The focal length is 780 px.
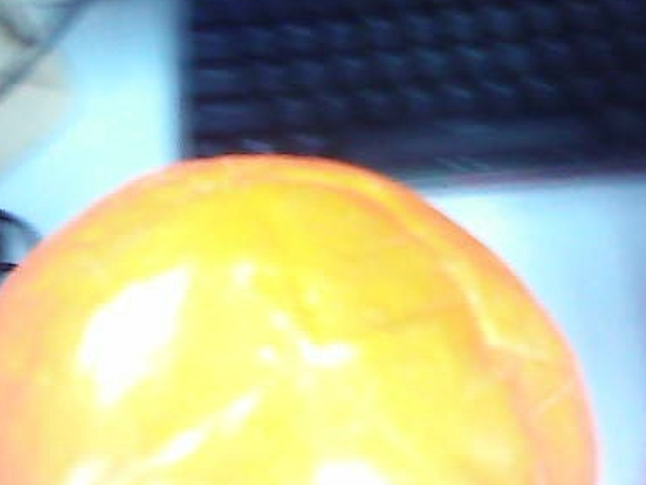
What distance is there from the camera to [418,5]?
372 millimetres

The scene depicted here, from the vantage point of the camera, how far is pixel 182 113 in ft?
1.195

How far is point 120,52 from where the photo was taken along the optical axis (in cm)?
41.3

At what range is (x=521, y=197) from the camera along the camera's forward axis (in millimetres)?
376

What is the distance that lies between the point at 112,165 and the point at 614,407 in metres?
0.262

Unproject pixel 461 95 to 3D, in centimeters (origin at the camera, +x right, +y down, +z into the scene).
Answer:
(6.5, -6.9, 35.8)

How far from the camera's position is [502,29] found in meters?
0.366

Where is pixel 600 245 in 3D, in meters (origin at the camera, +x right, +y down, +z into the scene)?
(0.131, 0.002, 0.366)

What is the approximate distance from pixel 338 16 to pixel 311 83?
3.8cm

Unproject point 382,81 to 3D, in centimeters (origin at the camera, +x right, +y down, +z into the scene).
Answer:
(2.8, -7.6, 36.1)

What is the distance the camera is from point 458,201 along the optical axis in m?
0.377

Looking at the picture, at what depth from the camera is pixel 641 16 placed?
0.363 m

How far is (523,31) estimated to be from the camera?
0.365 metres

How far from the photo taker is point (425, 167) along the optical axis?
1.164 ft

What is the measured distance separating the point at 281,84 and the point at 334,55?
0.029 meters

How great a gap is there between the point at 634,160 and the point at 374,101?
121 mm

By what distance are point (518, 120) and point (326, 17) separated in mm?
105
